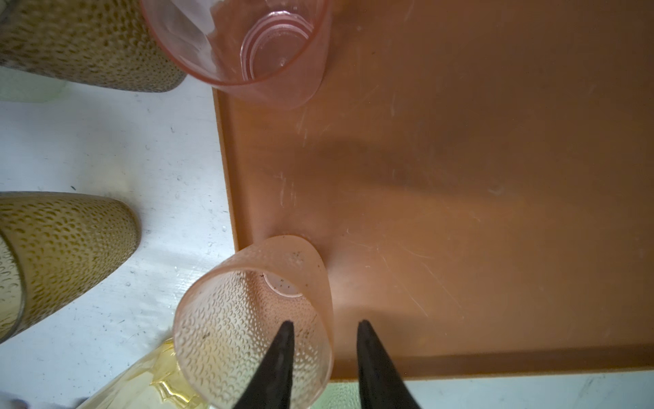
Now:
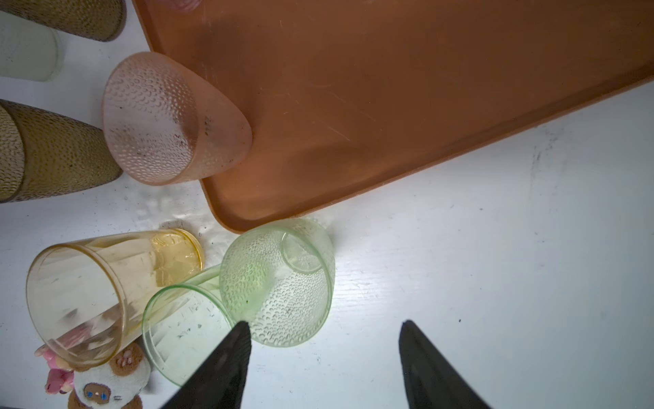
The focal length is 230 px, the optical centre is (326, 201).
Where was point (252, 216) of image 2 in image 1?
hidden
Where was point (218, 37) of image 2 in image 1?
[312, 155]
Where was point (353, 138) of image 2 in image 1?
[431, 315]
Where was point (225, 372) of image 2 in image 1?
on the gripper
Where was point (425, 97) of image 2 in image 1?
[516, 302]
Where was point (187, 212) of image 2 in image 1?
hidden
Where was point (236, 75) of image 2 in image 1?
[321, 205]
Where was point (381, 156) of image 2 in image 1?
[454, 341]
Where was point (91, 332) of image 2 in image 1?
out of view
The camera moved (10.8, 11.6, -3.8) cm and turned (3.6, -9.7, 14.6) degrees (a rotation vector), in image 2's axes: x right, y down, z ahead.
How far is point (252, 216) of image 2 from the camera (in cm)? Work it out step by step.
Match in image 1: hidden, so can't triangulate
Estimated depth ≈ 22.0 cm
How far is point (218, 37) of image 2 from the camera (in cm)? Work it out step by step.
Match in image 1: (312, 155)
Lens distortion: small, but non-square pixels can throw off triangulation
Estimated depth ≈ 20.4 cm
